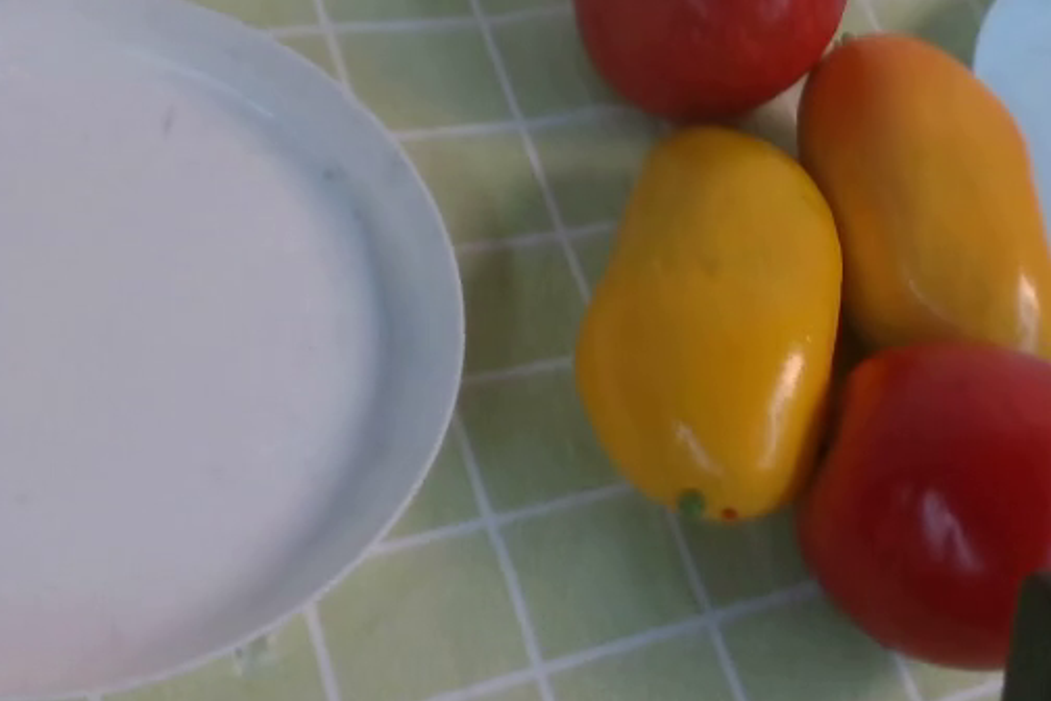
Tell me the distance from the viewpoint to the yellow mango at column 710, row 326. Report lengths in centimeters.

31.0 centimeters

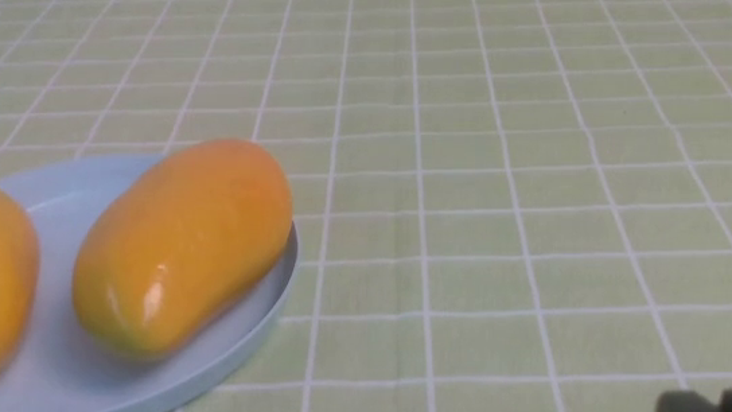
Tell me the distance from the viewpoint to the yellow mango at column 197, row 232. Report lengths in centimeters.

30.9 centimeters

